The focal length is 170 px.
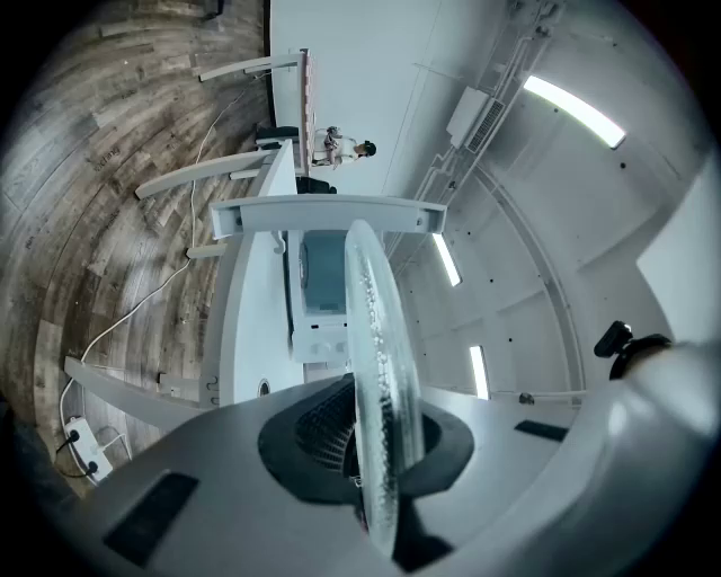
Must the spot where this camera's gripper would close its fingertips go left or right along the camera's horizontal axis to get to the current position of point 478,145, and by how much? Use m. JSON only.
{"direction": "right", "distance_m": 1.895}

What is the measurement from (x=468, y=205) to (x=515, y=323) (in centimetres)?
252.9

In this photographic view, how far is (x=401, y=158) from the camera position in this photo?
303.1cm

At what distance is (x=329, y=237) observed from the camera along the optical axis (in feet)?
2.40

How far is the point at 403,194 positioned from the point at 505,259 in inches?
111.24

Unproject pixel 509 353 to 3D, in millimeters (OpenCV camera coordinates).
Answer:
(2551, 1142, 2314)

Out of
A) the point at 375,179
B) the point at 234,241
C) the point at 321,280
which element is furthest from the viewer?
the point at 375,179

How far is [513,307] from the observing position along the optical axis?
7.717 feet

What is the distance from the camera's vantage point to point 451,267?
294.5cm

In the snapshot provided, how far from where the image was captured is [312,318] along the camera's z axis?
1.635 feet

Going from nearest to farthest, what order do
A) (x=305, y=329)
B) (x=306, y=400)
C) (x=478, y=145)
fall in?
(x=306, y=400) → (x=305, y=329) → (x=478, y=145)

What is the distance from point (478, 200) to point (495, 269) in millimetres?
1470

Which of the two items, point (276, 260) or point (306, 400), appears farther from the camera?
point (276, 260)

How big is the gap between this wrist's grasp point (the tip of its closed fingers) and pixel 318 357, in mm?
432

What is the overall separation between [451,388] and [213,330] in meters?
4.63

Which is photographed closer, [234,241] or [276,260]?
[234,241]

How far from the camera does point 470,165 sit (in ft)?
7.93

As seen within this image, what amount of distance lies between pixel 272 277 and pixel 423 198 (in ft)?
13.74

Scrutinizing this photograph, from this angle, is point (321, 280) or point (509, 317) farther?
point (509, 317)

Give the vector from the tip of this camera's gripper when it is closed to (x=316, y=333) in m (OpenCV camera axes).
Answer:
(-0.144, 0.078, 0.366)

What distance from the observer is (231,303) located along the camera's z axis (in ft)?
0.69

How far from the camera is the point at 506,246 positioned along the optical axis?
244.5cm

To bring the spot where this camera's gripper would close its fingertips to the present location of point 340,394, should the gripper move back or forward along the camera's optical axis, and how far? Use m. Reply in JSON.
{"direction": "back", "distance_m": 0.028}

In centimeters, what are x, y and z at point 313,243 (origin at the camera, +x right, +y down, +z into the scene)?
(-21.7, -19.3, 72.0)

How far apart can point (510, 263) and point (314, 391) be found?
3496 millimetres

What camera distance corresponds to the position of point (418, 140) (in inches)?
104.41

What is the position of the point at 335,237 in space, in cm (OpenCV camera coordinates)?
(-12.5, -22.7, 73.9)
